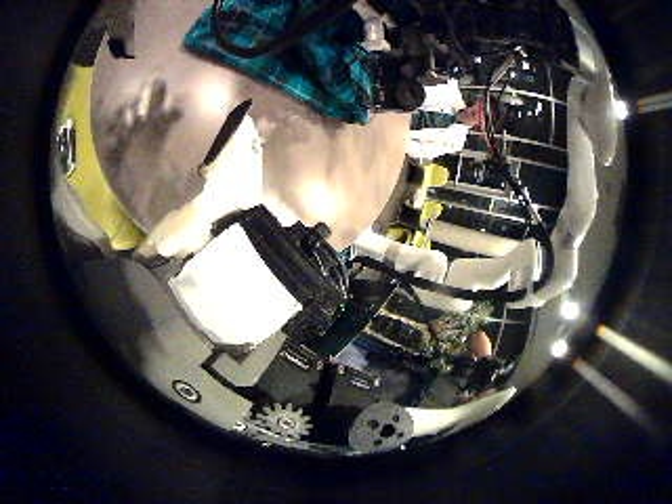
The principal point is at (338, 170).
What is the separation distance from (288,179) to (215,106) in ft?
0.479

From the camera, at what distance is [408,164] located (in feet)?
10.116

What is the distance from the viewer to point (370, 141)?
0.417 m

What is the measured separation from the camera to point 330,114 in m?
0.282

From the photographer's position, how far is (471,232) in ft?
9.319

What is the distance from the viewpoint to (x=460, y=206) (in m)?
3.251

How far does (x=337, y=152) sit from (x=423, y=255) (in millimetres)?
409

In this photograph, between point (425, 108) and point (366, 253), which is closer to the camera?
point (366, 253)

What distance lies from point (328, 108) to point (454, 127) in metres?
0.962

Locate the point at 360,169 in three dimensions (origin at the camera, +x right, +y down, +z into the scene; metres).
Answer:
(0.054, -0.003, 0.397)

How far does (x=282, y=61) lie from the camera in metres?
0.172

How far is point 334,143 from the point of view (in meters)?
0.311

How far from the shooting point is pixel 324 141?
0.288 m

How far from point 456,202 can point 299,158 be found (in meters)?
4.405

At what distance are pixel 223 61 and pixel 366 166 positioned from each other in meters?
0.372

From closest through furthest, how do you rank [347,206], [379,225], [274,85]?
1. [274,85]
2. [347,206]
3. [379,225]

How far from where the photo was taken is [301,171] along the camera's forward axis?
0.259m

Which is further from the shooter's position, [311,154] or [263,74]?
[311,154]

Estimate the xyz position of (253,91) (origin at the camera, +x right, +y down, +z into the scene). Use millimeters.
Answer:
(-110, -101, 176)

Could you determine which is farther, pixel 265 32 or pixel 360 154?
pixel 360 154

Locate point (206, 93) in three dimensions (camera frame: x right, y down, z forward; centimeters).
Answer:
(-14.8, -8.6, 13.3)

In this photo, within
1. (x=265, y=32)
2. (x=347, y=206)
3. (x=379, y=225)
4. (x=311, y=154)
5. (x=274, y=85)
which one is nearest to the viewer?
(x=265, y=32)

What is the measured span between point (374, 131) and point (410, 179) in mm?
2999
